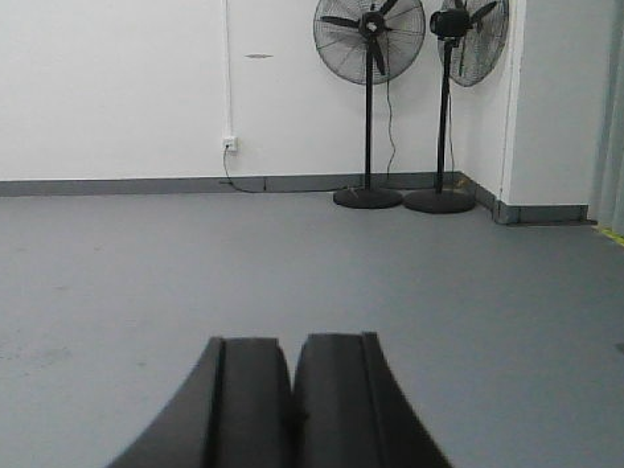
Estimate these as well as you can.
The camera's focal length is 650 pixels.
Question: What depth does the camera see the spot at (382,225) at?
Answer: 325 centimeters.

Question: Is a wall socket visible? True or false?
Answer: True.

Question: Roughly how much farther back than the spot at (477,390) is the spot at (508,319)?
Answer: 42 centimeters.

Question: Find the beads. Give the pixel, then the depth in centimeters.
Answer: Can't see any beads.

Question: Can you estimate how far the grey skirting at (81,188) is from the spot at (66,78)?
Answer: 64 centimeters.

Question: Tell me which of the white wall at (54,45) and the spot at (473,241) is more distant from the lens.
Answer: The white wall at (54,45).

